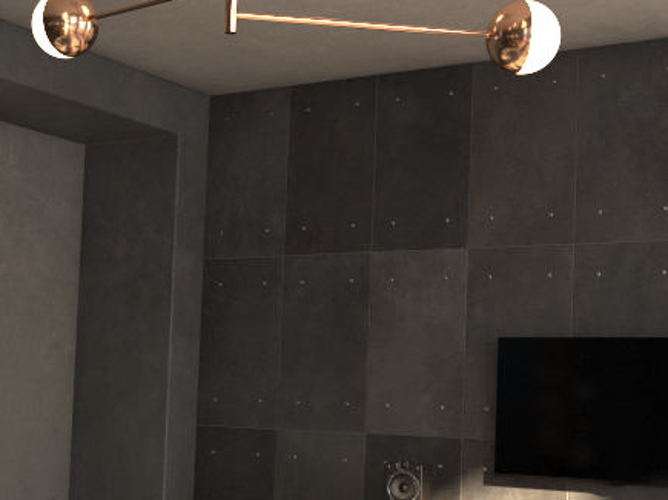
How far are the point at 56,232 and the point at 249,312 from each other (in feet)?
4.28

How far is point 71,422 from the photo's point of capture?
8.28 m

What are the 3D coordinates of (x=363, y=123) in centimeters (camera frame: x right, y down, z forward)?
(16, -72, 784)

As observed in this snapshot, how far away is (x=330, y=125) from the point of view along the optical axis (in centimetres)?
796

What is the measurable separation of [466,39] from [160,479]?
10.0 feet

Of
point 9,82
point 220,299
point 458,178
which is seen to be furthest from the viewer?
point 220,299

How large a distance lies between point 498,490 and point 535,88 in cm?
212

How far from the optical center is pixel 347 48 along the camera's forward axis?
24.0 ft

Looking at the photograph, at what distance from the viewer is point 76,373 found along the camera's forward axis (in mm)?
8320

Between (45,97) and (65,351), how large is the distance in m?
1.78

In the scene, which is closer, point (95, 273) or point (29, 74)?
point (29, 74)

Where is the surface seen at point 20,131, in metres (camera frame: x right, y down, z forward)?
(-1.87, -0.71, 8.00)

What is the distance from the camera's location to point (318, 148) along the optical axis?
798 centimetres

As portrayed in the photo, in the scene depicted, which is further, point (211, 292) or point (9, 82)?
point (211, 292)

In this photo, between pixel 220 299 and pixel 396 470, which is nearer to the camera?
pixel 396 470

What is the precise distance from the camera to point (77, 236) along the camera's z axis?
27.6ft

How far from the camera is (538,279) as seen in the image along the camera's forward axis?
720cm

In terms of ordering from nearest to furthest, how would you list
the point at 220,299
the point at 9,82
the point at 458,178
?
the point at 9,82 → the point at 458,178 → the point at 220,299

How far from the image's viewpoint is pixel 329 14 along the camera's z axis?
22.0 feet

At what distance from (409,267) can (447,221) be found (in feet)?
1.09

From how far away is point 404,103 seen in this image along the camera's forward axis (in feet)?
25.4

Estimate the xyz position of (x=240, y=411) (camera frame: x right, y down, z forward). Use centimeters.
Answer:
(-56, 96, 803)

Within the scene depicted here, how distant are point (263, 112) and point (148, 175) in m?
0.79
